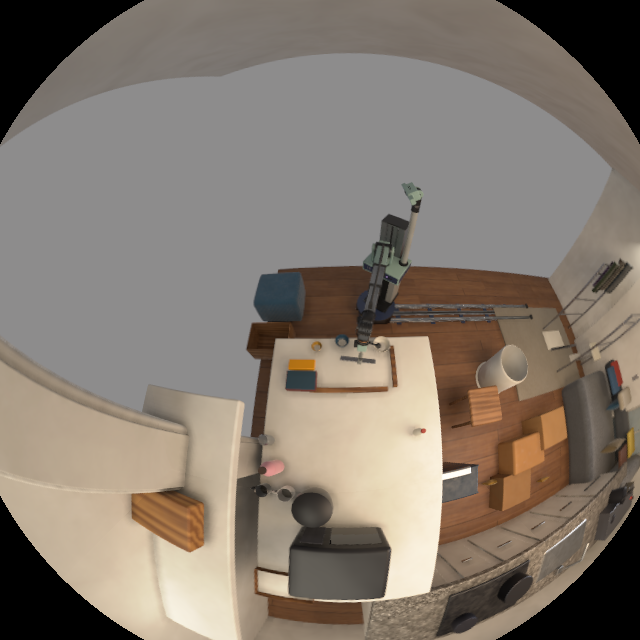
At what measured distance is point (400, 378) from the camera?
4.051 feet

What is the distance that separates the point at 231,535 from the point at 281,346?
44.71 inches

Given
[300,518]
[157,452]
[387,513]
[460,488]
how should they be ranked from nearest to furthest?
[157,452]
[300,518]
[387,513]
[460,488]

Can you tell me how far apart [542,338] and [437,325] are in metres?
1.896

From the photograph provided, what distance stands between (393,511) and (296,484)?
1.838 feet

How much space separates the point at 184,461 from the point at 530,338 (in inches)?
148.72

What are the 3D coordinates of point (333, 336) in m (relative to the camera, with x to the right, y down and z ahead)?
(0.154, 0.188, 2.501)

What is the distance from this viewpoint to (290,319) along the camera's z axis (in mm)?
2580

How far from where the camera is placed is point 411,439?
3.394ft

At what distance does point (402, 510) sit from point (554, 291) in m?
4.633

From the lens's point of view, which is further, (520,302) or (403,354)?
(520,302)

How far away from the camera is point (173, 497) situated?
0.407m

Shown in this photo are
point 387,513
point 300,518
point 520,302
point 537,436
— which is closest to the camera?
point 300,518

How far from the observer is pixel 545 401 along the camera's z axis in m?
1.632

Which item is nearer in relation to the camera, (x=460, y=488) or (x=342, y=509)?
(x=342, y=509)

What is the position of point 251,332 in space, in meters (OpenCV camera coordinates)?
(-0.762, 0.139, 2.365)

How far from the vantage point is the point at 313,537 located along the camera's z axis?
25.82 inches

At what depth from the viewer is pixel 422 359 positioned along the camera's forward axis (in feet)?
4.196

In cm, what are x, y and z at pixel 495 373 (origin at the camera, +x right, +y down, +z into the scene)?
(175.3, 53.4, 166.4)

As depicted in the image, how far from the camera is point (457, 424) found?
179.4cm

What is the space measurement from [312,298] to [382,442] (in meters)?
2.056

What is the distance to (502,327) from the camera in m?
2.251

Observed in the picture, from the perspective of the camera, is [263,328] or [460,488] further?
[263,328]
